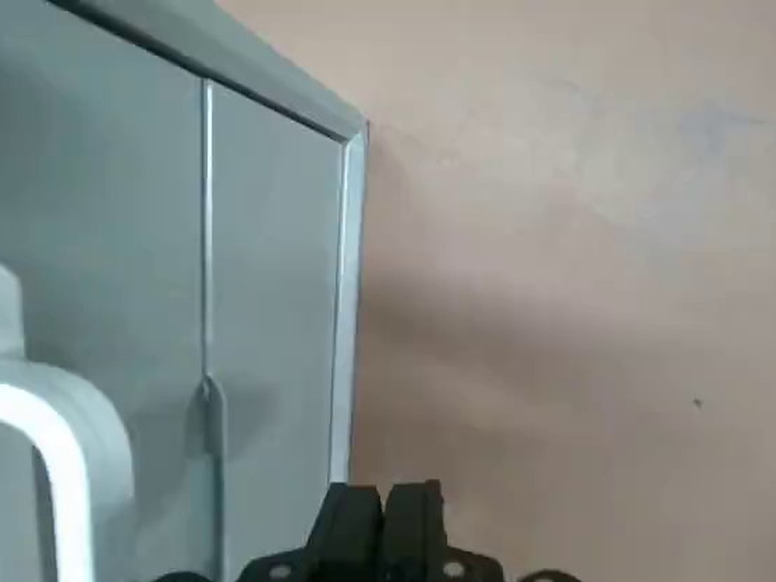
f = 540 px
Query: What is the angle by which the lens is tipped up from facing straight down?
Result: 14°
